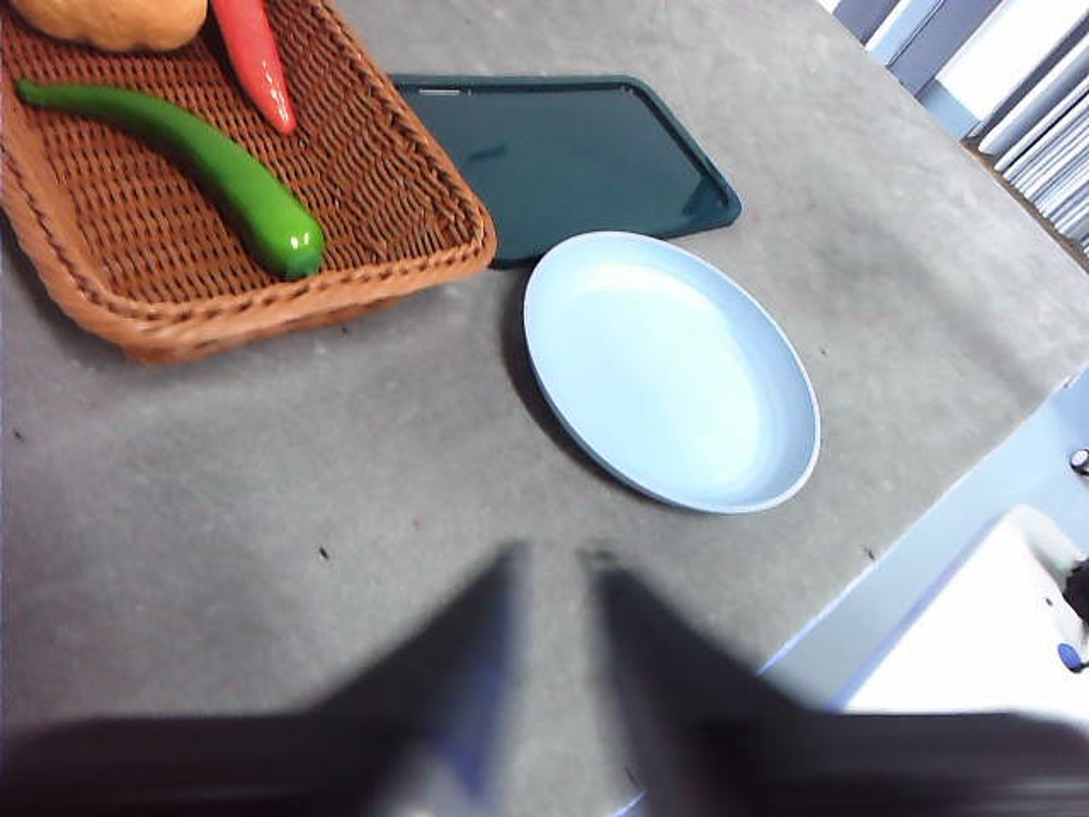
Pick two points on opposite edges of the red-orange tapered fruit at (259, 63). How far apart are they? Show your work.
Actual size ≈ 2.4 cm
Edges: (236, 71), (280, 57)
Apparent size = √((280 − 236)² + (71 − 57)²) = 46 px
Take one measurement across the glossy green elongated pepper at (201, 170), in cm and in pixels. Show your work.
Actual size ≈ 14.3 cm
Edges: (76, 84), (322, 254)
Apparent size = √((322 − 76)² + (254 − 84)²) = 299 px
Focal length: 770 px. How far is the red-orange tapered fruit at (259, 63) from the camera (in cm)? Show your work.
Distance from the camera = focal length × actual size ÷ apparent size = 770 × 2.4 ÷ 46 = 40.2 cm
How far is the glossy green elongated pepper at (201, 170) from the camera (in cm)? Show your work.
Distance from the camera = focal length × actual size ÷ apparent size = 770 × 14.3 ÷ 299 = 36.8 cm
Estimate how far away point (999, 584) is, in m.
0.495
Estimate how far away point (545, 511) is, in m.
0.382
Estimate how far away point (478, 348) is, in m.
0.423
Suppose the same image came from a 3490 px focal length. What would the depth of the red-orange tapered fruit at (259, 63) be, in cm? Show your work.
Distance from the camera = focal length × actual size ÷ apparent size = 3490 × 2.4 ÷ 46 = 182.1 cm
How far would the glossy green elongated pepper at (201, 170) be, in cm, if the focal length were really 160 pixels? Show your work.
Distance from the camera = focal length × actual size ÷ apparent size = 160 × 14.3 ÷ 299 = 7.7 cm
